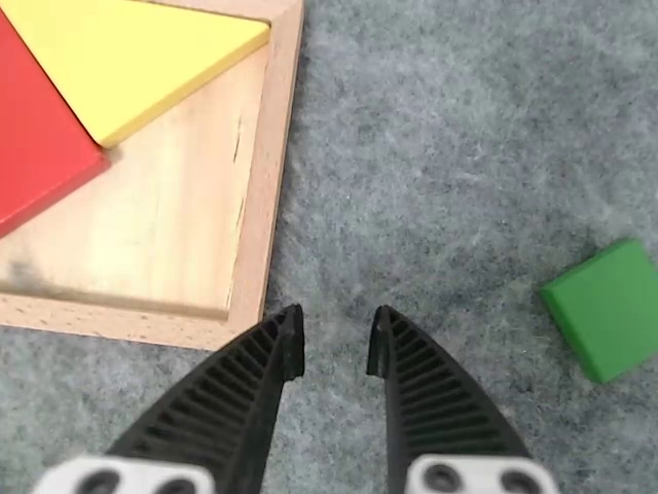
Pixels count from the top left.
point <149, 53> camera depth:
0.159 metres.
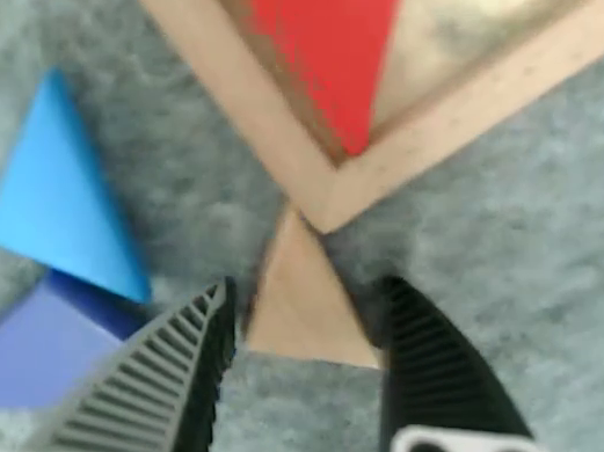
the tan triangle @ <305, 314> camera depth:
0.108 metres.
